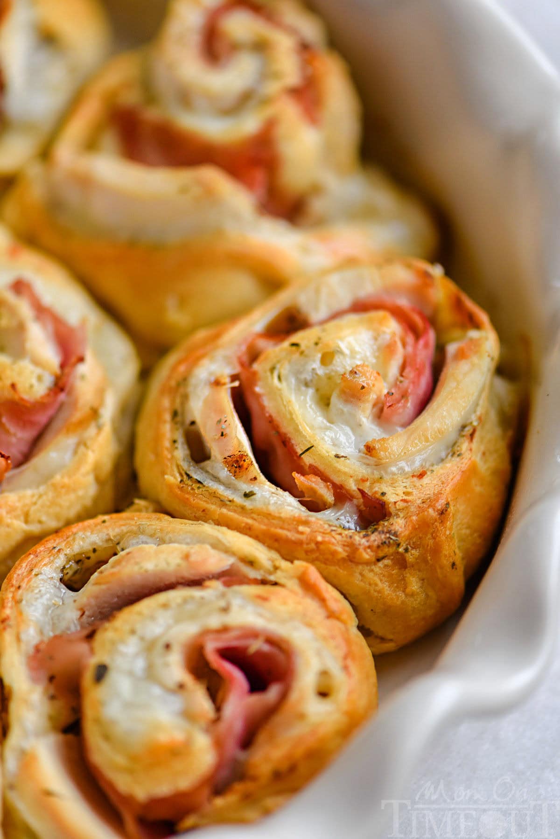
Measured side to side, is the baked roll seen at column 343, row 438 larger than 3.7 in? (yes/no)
No
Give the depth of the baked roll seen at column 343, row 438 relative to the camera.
Looks like 24.7 cm.
